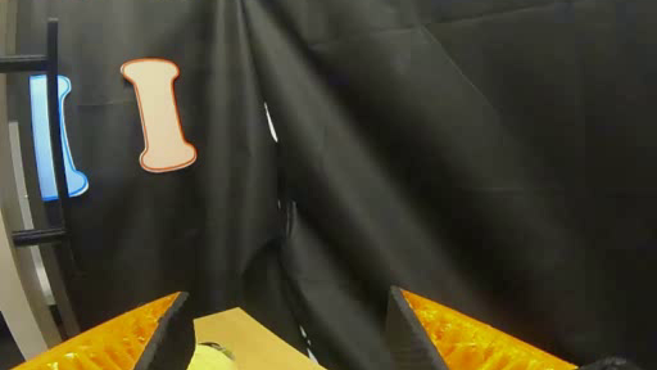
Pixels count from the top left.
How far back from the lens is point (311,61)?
935 millimeters
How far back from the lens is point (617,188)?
534 millimeters
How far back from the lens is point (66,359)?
89 millimeters
